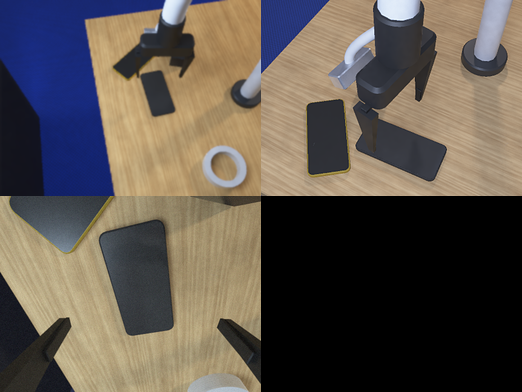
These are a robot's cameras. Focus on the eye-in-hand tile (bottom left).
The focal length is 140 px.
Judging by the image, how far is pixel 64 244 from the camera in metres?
0.146

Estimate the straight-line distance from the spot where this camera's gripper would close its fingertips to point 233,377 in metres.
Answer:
0.267

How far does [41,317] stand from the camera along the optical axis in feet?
0.657

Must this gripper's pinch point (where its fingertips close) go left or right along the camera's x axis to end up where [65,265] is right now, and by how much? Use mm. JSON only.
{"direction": "left", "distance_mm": 89}

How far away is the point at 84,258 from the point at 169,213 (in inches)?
4.13

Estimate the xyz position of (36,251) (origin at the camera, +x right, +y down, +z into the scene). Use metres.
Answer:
(-0.109, -0.050, 0.157)

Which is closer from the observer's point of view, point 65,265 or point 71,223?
point 71,223

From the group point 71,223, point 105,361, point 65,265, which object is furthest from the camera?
point 105,361

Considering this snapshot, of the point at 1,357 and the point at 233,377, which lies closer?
the point at 233,377

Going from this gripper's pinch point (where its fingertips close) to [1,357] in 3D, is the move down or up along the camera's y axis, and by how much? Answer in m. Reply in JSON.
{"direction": "down", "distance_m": 0.197}

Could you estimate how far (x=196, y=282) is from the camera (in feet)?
0.563

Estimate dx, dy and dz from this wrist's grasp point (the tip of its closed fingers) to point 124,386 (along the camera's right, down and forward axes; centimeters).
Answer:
(-2.1, 16.6, 17.4)

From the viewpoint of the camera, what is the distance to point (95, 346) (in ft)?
0.739

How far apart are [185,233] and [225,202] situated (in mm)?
40

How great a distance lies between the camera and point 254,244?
150mm

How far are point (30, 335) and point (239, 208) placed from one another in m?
0.760

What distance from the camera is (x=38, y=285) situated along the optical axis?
17.7cm

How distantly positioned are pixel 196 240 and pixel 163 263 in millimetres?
43

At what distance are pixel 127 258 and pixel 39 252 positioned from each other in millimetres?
103

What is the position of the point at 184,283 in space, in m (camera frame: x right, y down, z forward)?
(0.069, -0.014, 0.172)

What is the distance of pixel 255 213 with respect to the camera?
13.7 centimetres

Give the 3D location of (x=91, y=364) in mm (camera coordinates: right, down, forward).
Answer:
(-71, 129, 247)

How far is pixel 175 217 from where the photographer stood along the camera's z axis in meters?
0.140

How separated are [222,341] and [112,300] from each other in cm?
18.7

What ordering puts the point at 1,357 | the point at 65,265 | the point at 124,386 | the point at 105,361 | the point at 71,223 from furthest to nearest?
1. the point at 1,357
2. the point at 124,386
3. the point at 105,361
4. the point at 65,265
5. the point at 71,223

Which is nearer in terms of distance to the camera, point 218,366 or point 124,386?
point 218,366

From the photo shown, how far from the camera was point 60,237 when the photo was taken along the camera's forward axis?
14.3 centimetres
